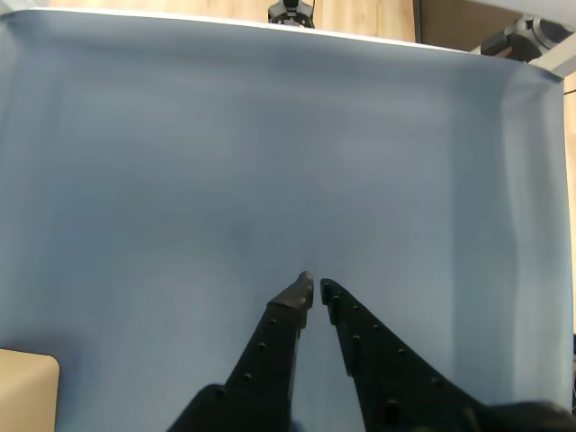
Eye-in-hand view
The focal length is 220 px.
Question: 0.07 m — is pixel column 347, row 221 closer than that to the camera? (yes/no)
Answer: no

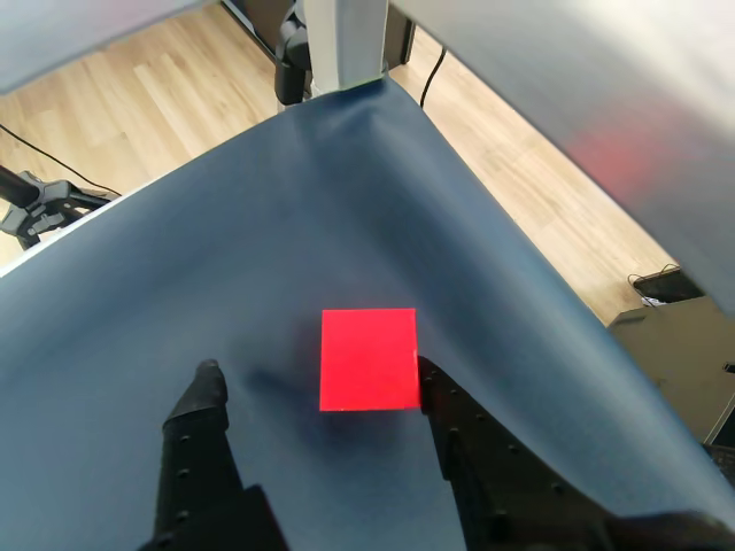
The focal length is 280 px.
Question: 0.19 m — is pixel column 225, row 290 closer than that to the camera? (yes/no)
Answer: yes

